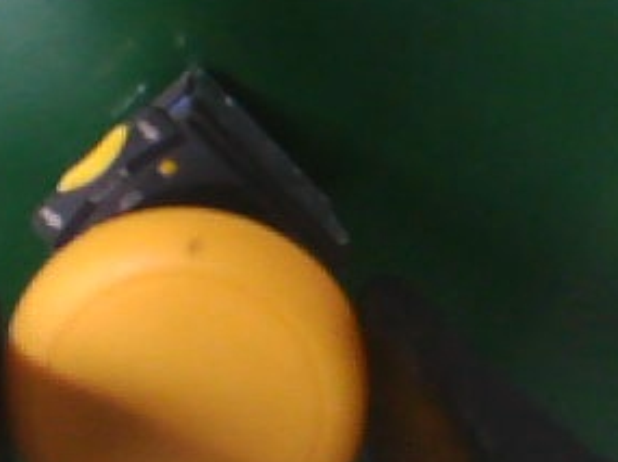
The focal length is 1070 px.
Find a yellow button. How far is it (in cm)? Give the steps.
Pixel: (187, 382)
Opposite edges: (7, 386), (365, 386)
Span in pixels = 365 - 7 = 358 px
Physical span ≈ 3.4 cm
Distance = focal length * physical span / span in pixels = 1070 * 3.4 / 358 = 10.2 cm
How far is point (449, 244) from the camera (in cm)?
18.7
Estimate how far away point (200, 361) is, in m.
0.10
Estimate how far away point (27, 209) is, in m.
0.18
